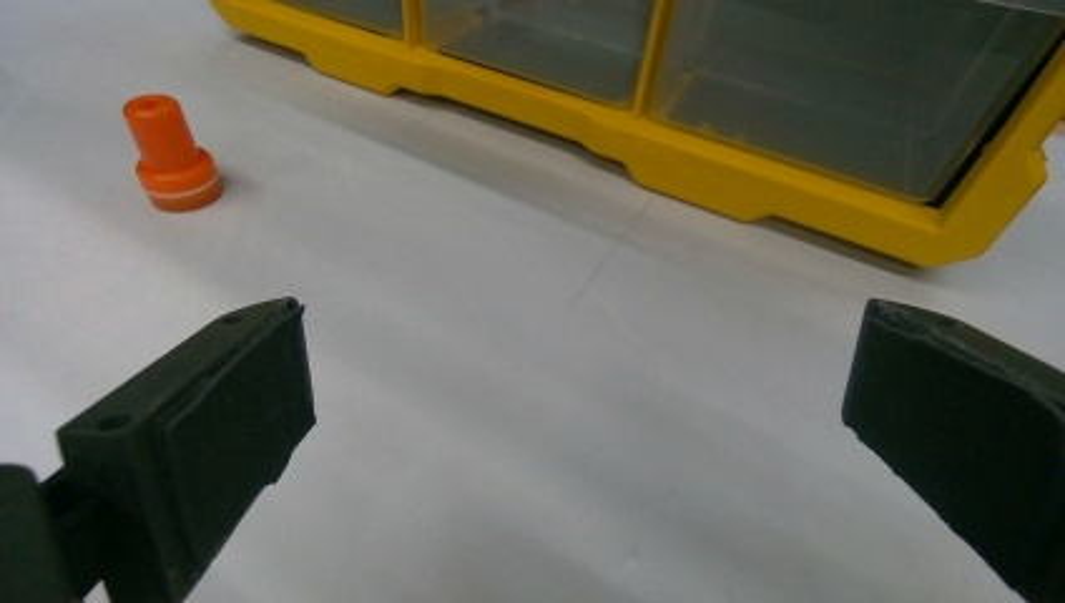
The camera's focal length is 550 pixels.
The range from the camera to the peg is 0.19 meters.
